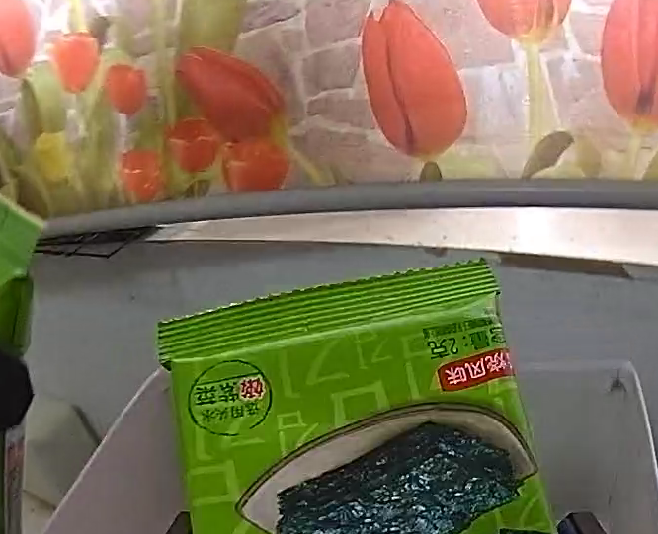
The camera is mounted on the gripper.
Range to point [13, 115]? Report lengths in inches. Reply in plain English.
In camera coordinates, point [13, 115] has a depth of 20.1 in.
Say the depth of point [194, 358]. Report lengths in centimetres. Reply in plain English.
Point [194, 358] is at a depth of 12.2 cm.
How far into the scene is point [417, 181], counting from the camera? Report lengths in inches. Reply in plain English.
Point [417, 181] has a depth from the camera of 15.4 in.
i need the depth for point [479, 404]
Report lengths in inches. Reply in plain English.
Point [479, 404] appears at a camera distance of 4.3 in.
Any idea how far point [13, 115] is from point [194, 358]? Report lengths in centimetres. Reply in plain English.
Point [13, 115] and point [194, 358] sit about 50.1 cm from each other.
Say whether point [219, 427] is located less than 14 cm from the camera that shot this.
yes
